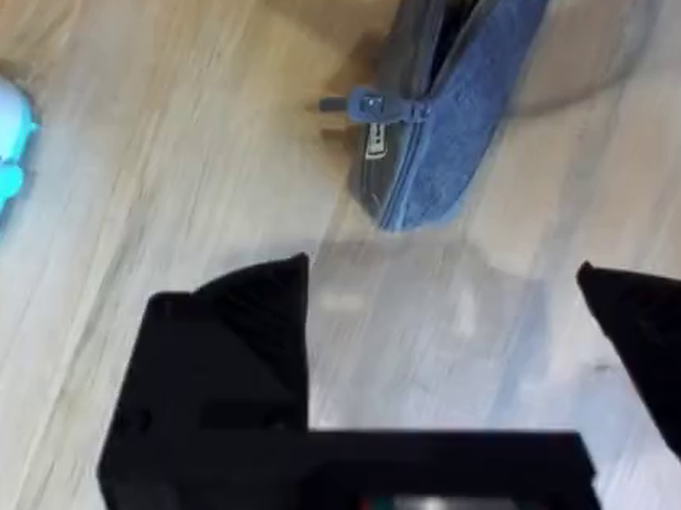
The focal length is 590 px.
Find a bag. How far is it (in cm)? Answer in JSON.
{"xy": [430, 112], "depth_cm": 31.1}
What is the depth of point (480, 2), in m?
0.32
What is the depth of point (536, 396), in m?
0.39
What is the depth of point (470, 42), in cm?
31.0
